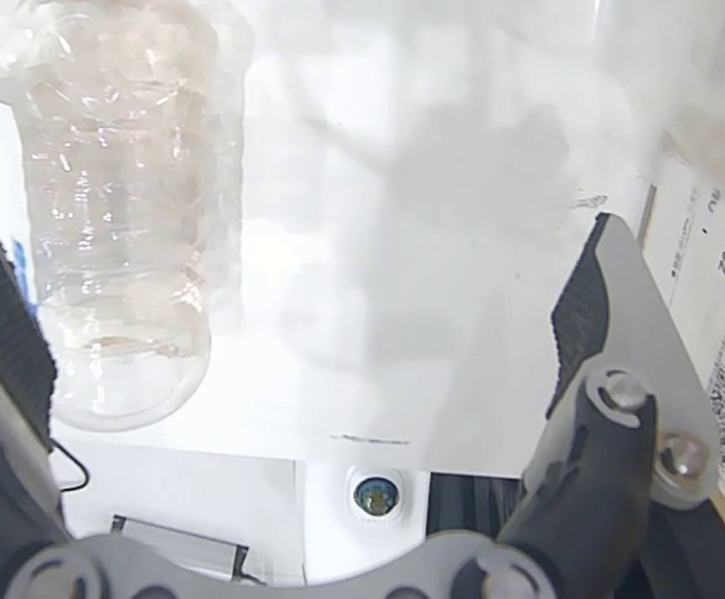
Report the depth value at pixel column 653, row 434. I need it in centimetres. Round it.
Around 9 centimetres.

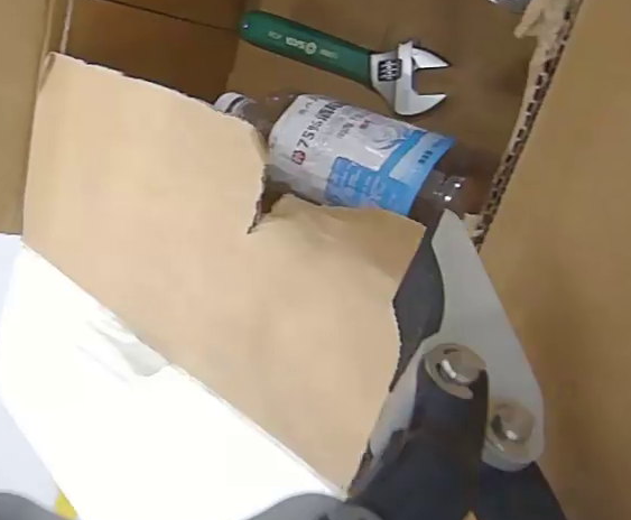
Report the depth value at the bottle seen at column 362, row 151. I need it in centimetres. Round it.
Around 29 centimetres.

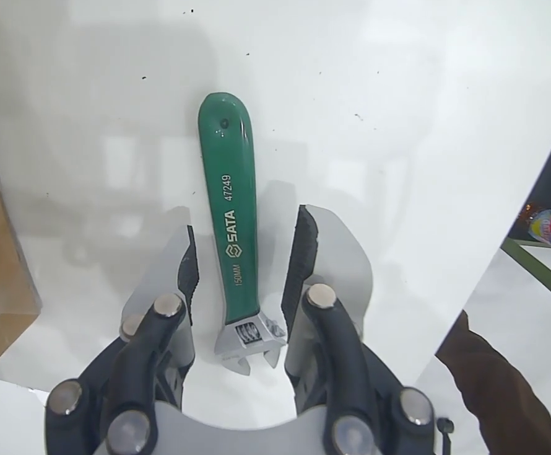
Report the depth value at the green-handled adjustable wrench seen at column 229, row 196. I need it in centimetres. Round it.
Around 13 centimetres.

